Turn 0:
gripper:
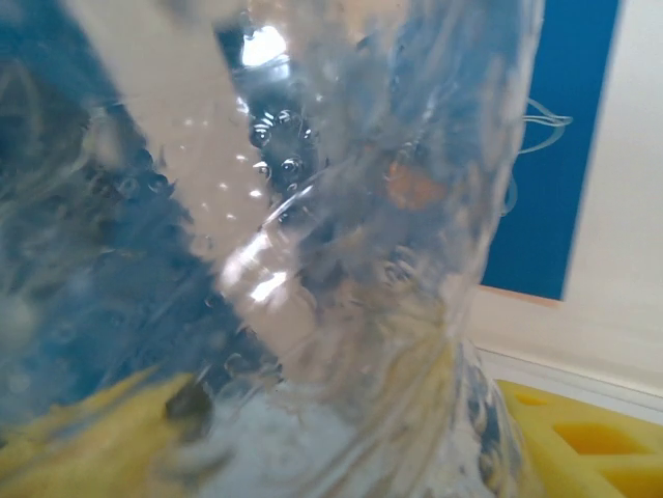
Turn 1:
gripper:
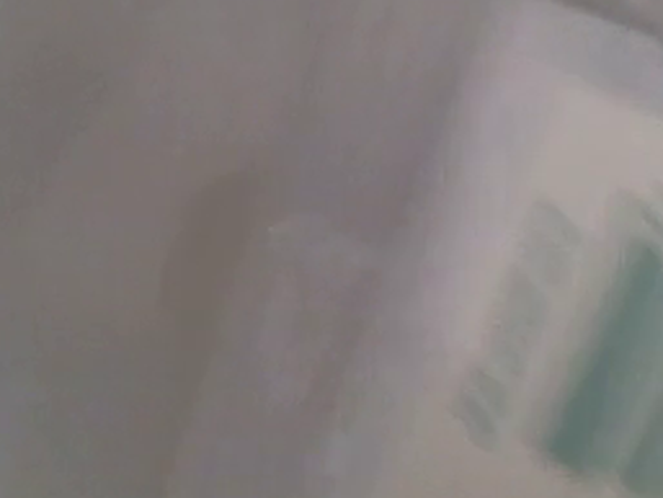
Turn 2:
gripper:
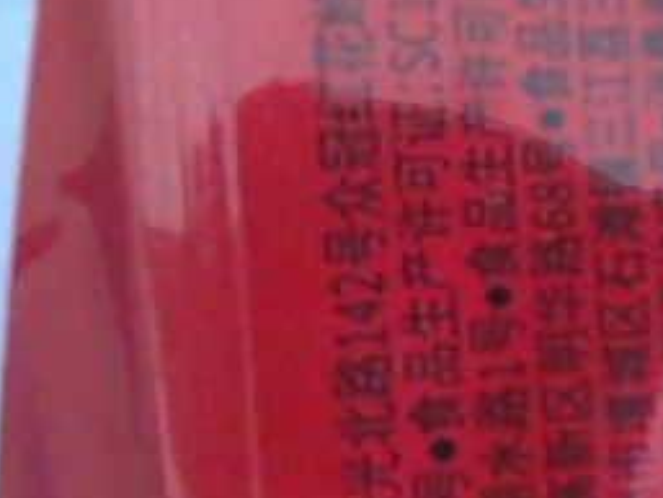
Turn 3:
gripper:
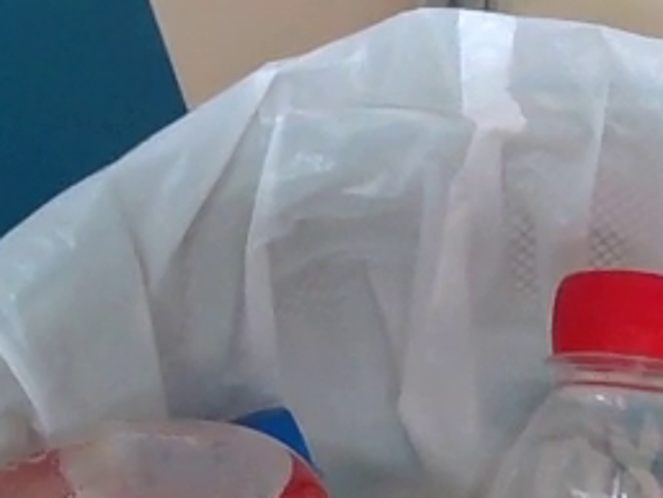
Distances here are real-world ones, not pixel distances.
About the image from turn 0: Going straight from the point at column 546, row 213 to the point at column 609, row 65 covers 16.0 centimeters.
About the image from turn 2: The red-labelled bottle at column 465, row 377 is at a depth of 5.1 centimeters.
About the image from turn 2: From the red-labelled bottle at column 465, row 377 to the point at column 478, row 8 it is 1.9 centimeters.
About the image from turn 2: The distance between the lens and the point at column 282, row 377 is 5.0 centimeters.
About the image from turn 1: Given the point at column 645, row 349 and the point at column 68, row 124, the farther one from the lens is the point at column 68, row 124.
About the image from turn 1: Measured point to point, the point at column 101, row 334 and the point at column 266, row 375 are 2.0 centimeters apart.
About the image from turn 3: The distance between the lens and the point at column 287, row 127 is 19.2 centimeters.
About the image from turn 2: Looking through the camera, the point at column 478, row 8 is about 5.4 centimeters away.
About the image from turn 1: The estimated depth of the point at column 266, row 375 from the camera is 12.2 centimeters.
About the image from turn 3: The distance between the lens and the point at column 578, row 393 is 21.4 centimeters.
